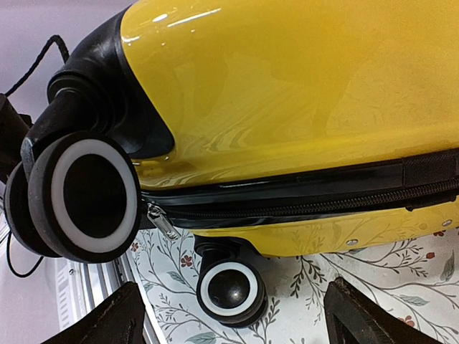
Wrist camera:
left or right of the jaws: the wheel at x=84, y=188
That's left.
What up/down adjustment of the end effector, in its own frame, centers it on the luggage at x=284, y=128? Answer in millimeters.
You'd move 61 mm up.
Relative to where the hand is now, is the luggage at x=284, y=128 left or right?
right
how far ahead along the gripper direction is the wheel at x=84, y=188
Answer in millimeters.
8 mm or so.
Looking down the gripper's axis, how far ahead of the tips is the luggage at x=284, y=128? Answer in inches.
1.4 in along the approach axis.
